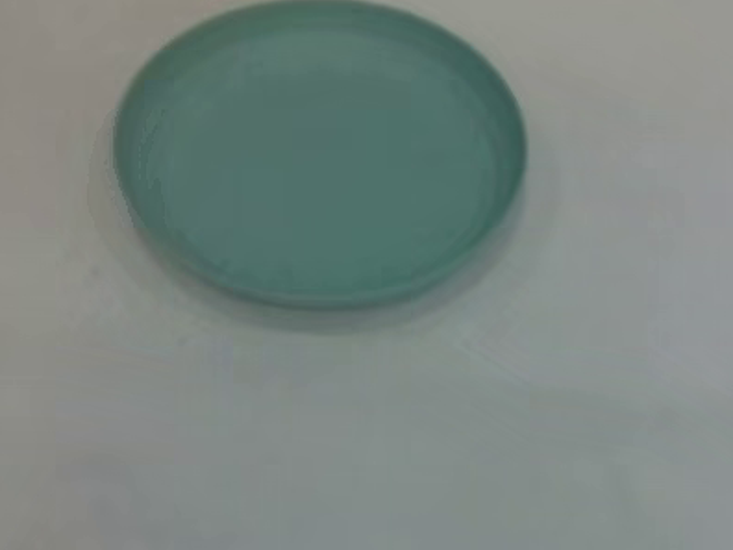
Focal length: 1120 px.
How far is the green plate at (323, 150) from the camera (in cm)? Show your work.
Real span ≈ 20.7 cm
Edges: (113, 154), (526, 154)
Span in pixels = 526 - 113 = 413 px
Depth = focal length · real span / span in pixels = 1120 · 20.7 / 413 = 56.1 cm
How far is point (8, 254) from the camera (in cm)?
54.4
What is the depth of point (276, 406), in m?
0.51
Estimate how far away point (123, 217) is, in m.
0.56
